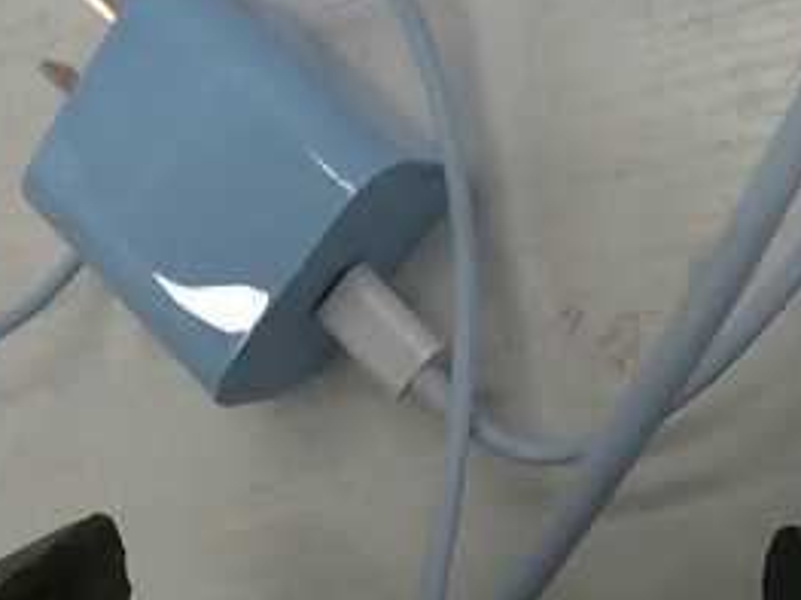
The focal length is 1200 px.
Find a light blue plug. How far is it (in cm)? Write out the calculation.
Position in the image: (211, 165)
Opposite edges: (96, 52), (331, 287)
Apparent span = √((331 - 96)² + (287 - 52)²) = 332 px
True span ≈ 4.3 cm
Depth = focal length · true span / apparent span = 1200 · 4.3 / 332 = 15.5 cm
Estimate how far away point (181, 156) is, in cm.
15.1
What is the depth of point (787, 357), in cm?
15.2
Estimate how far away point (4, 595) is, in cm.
11.8
